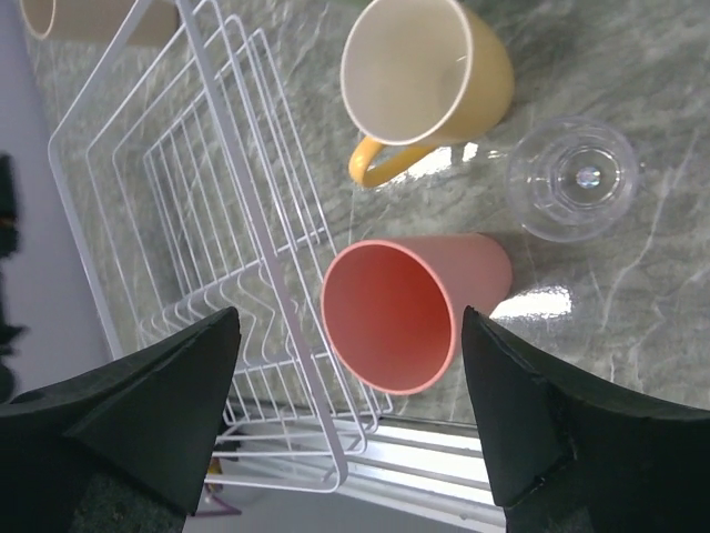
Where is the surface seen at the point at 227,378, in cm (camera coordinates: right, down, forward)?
(-4.2, 3.5, 13.4)

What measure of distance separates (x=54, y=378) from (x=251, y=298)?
1.649ft

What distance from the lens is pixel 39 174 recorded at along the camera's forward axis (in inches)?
30.22

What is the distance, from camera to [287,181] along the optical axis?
43.8 cm

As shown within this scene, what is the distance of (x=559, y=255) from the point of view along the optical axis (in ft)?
0.976

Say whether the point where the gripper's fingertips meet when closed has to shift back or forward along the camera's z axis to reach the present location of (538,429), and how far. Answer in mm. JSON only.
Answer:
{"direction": "back", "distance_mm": 69}

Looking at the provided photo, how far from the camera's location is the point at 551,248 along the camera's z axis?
0.983 feet

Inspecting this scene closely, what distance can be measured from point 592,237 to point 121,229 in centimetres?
65.7

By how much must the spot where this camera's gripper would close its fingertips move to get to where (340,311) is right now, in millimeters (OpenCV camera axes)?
(-9, 10, 115)

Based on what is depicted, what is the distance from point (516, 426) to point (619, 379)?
245 mm

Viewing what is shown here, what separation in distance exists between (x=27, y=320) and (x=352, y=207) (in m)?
0.673

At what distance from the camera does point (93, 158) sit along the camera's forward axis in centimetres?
68.5

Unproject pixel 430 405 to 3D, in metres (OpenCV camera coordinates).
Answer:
(0.060, 0.126, 0.386)

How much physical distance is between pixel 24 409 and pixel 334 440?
0.894ft

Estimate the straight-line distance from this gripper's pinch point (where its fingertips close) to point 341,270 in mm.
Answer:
105

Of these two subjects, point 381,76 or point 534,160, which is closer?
point 381,76

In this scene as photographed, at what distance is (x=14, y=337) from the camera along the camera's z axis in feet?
1.644

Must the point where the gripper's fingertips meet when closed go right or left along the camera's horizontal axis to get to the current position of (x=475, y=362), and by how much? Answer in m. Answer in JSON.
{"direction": "right", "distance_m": 0.038}

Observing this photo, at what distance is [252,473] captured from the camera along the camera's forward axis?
1.891ft

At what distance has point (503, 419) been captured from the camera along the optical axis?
10.0cm

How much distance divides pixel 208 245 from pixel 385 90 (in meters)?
0.356

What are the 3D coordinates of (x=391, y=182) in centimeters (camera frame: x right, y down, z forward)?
(2.3, -6.8, 36.6)

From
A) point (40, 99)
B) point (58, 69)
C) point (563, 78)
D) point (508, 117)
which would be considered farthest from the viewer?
point (40, 99)

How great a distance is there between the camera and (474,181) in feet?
1.062

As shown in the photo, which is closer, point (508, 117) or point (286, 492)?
point (508, 117)

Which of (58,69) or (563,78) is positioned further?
(58,69)

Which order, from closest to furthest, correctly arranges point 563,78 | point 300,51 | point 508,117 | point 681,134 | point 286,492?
1. point 681,134
2. point 563,78
3. point 508,117
4. point 300,51
5. point 286,492
